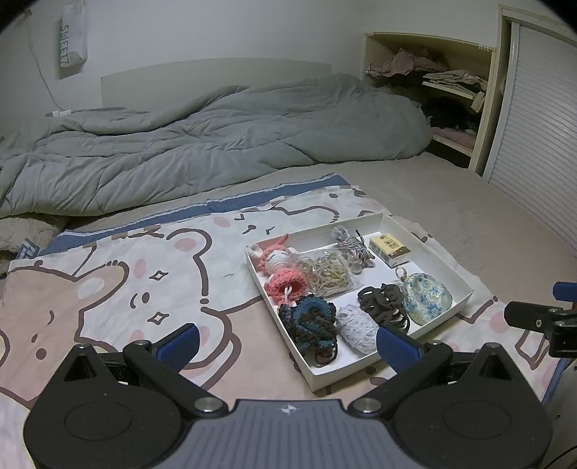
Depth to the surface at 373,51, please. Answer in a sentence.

The surface at 373,51 appears at a camera distance of 1.160 m.

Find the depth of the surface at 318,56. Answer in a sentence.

The distance between the lens and the surface at 318,56 is 1.109 m.

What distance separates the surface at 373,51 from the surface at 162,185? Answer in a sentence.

The distance separating the surface at 373,51 and the surface at 162,185 is roughly 1.430 m.

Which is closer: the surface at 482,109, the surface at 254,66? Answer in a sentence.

Checking the surface at 482,109 against the surface at 254,66, the one with less depth is the surface at 482,109.

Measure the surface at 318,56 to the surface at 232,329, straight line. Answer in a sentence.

Taking depth into account, the surface at 318,56 and the surface at 232,329 are 1.420 m apart.

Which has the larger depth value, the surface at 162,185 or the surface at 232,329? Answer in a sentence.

Between the surface at 162,185 and the surface at 232,329, the object deeper in the scene is the surface at 162,185.

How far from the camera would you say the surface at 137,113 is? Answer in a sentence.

The camera depth at the surface at 137,113 is 0.858 m.

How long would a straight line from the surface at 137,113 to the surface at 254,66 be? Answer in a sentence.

Measured in 3D, the distance from the surface at 137,113 to the surface at 254,66 is 0.576 m.

